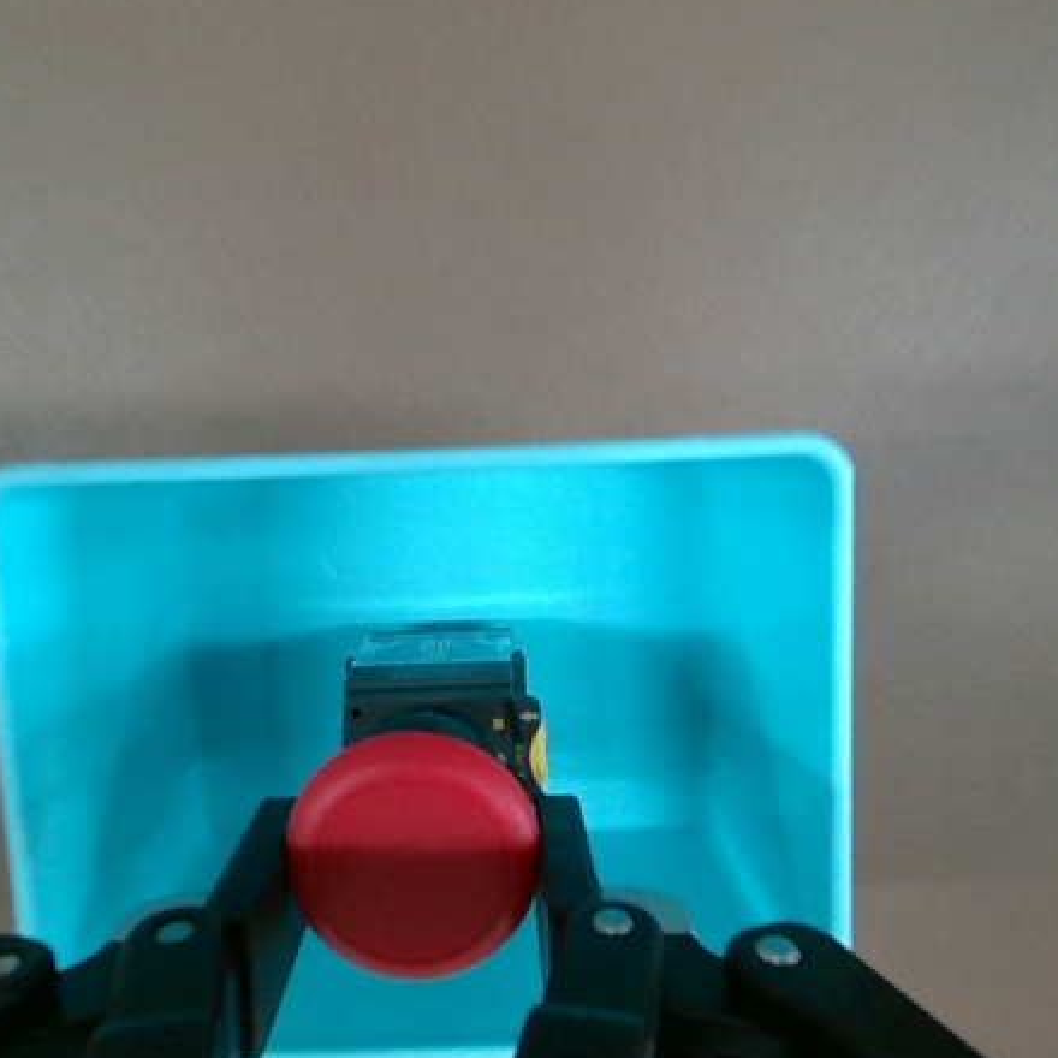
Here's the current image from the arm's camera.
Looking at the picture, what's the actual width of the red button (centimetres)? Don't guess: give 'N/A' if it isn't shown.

3.7 cm

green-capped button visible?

no

